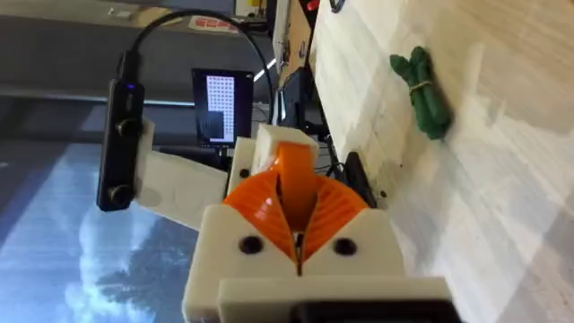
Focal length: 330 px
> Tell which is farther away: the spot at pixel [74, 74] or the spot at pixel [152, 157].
the spot at pixel [74, 74]
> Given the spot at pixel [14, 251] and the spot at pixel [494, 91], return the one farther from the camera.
the spot at pixel [14, 251]
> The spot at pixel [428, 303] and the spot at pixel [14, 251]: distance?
295.2 centimeters
